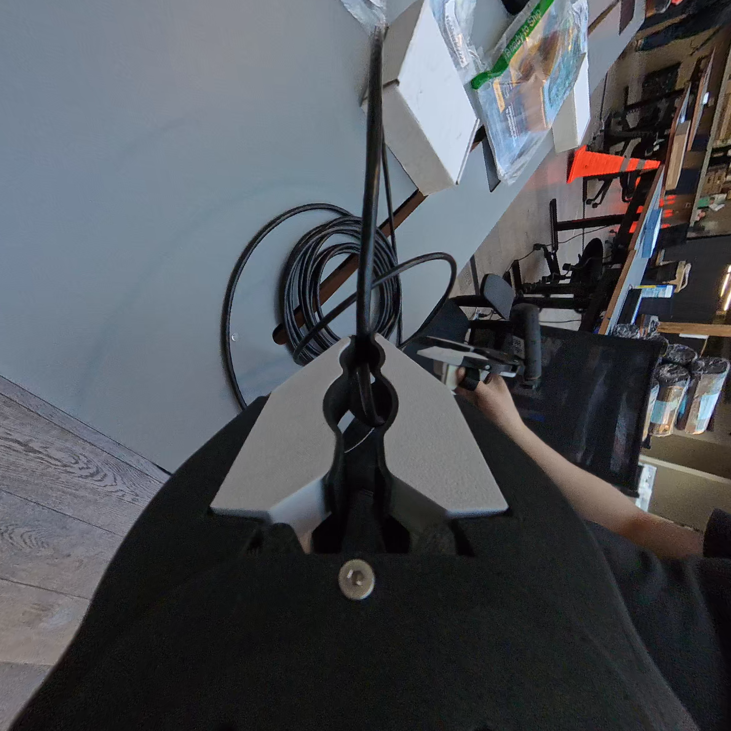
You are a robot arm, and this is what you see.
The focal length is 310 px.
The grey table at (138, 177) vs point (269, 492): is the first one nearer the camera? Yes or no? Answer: No
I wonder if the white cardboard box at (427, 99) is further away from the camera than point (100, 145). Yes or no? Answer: Yes
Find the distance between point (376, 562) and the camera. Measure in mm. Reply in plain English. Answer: Looking through the camera, point (376, 562) is about 52 mm away.
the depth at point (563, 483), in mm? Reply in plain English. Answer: Relative to the camera, point (563, 483) sits at a depth of 428 mm.
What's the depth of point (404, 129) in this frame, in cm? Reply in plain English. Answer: Point (404, 129) has a depth from the camera of 36.3 cm.
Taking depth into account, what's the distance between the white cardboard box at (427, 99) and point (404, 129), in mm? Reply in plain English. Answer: The distance from the white cardboard box at (427, 99) to point (404, 129) is 38 mm.
